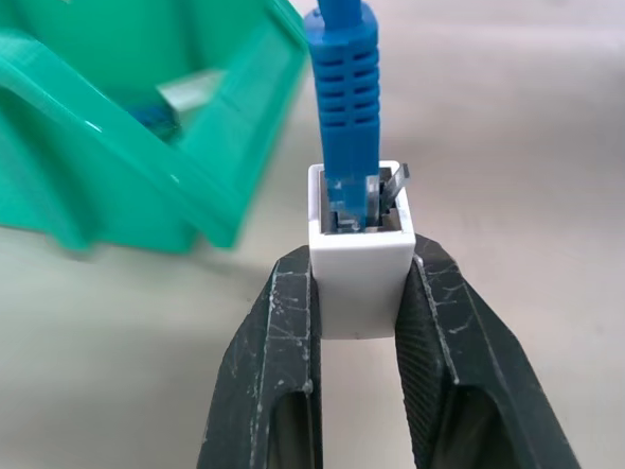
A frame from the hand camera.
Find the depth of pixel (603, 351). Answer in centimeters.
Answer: 11.7
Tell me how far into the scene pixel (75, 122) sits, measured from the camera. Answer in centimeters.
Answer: 9.7
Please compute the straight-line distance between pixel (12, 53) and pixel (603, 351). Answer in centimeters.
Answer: 16.8
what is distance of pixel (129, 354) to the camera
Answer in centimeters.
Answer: 12.0
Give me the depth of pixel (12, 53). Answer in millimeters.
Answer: 91
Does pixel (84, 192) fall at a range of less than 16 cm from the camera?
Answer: Yep
